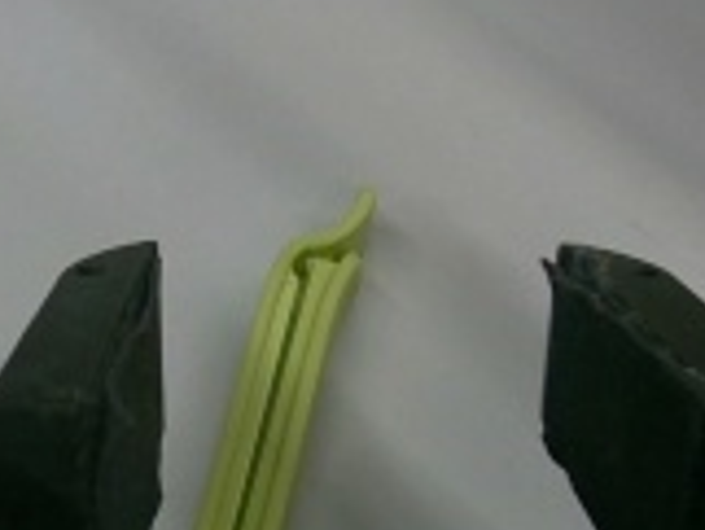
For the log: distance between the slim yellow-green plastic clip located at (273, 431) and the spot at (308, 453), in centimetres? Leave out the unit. 1.2
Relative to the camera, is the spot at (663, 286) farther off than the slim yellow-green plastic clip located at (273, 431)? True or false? false
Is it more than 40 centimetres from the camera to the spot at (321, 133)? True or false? false
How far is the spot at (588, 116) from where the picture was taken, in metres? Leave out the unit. 0.162
